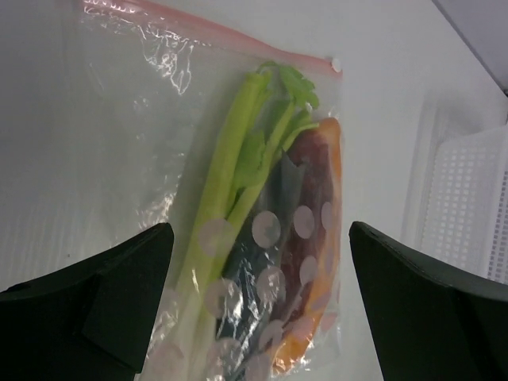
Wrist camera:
**Question:** Pick whichever of the bag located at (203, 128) and the white perforated basket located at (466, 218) is closer to the fingertips.
**Answer:** bag

